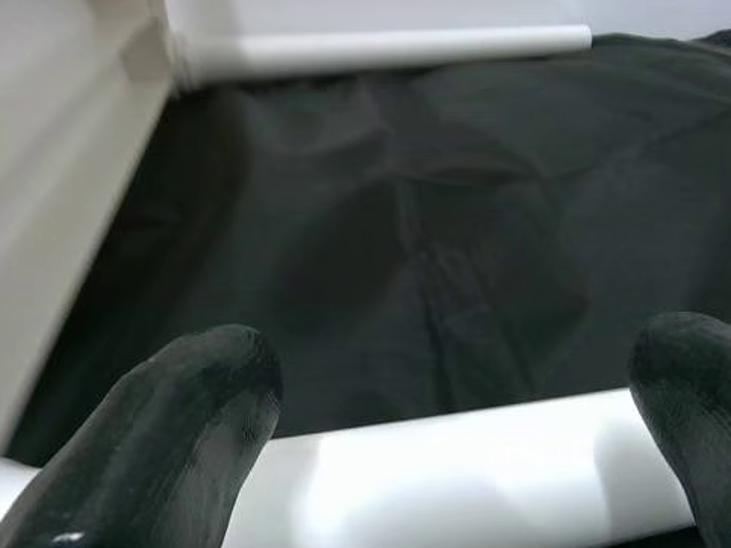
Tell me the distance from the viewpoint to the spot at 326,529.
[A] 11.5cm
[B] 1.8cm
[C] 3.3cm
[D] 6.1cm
A
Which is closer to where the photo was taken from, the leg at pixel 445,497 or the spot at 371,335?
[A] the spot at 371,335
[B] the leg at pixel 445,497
B
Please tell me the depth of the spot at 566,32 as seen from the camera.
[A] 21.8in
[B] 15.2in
A
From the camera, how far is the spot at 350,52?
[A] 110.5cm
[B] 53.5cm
B
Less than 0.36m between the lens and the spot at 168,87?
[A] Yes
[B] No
B
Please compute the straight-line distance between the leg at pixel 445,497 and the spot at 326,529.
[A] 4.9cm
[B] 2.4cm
B
